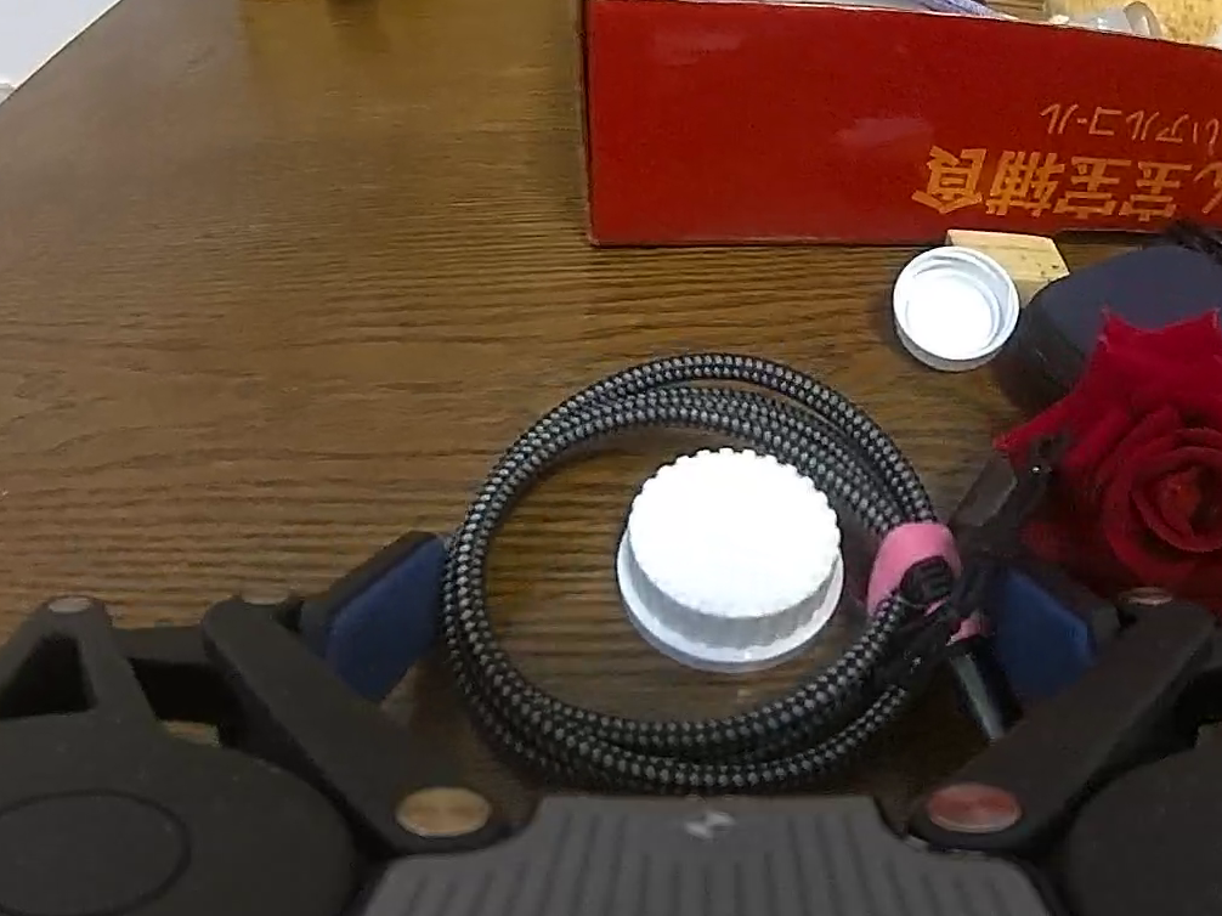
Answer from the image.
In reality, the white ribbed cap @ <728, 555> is 0.038 m wide.
